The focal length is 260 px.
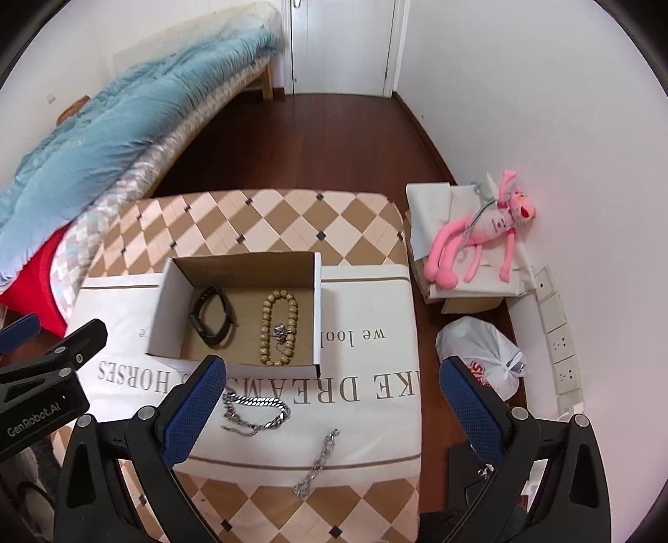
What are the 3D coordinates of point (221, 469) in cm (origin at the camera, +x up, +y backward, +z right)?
(-20.4, -21.0, -12.2)

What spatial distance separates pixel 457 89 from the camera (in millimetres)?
836

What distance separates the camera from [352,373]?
0.276m

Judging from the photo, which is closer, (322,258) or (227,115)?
(322,258)

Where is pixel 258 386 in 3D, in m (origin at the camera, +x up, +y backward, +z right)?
(-0.114, -0.264, -0.082)

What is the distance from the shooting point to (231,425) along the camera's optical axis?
0.784 ft

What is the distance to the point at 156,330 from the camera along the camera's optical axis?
0.224m

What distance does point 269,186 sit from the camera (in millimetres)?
1111

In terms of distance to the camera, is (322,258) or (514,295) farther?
(514,295)

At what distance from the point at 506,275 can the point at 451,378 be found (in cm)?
70.5

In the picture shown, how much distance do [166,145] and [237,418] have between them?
0.755 meters

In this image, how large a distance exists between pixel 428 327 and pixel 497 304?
0.250m

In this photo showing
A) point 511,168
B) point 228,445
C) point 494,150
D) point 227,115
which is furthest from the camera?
point 227,115

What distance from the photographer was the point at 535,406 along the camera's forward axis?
0.516 m

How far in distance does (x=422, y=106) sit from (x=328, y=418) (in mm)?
1770

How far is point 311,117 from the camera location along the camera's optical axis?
152.2 centimetres

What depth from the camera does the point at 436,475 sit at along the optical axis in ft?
1.819

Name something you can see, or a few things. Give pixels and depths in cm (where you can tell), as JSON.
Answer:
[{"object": "black watch band", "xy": [213, 317]}, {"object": "beige bead bracelet", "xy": [279, 328]}, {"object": "thick silver chain", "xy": [254, 411]}, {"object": "open cardboard box", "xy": [160, 308], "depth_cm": 23.8}, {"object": "thinner silver chain", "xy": [319, 462]}, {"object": "pink plush toy", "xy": [481, 234], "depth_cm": 67.3}]
